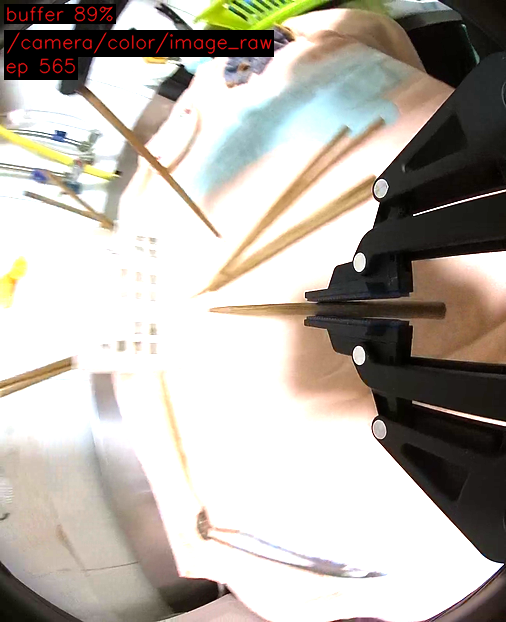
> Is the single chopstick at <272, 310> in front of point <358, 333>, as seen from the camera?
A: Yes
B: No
B: No
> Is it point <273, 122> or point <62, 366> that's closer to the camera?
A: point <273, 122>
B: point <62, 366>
B: point <62, 366>
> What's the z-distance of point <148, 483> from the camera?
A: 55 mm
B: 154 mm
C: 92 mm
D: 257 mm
D: 257 mm
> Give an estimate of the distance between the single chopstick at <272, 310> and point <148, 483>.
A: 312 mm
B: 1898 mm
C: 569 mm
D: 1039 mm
A: 312 mm
